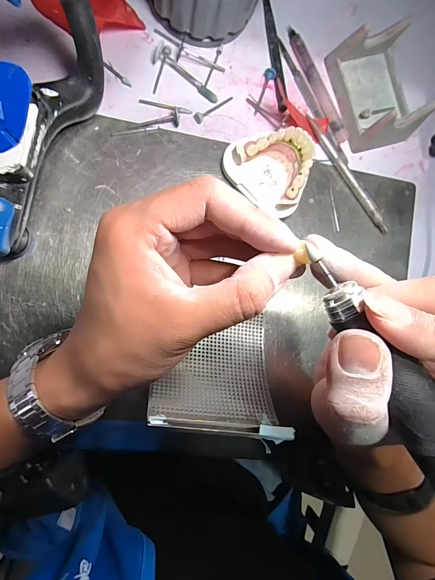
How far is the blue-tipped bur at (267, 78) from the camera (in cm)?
27.7
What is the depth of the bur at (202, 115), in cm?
27.2
